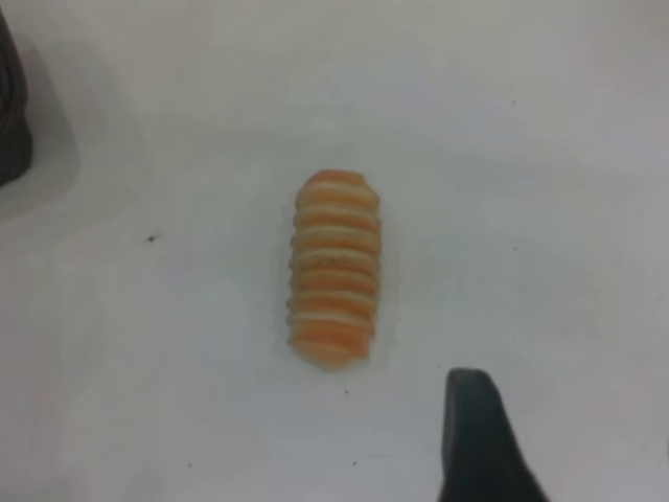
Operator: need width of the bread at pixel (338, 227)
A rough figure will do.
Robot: Somewhere near 6cm.
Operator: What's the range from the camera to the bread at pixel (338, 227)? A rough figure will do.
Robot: The bread at pixel (338, 227) sits about 44cm away.
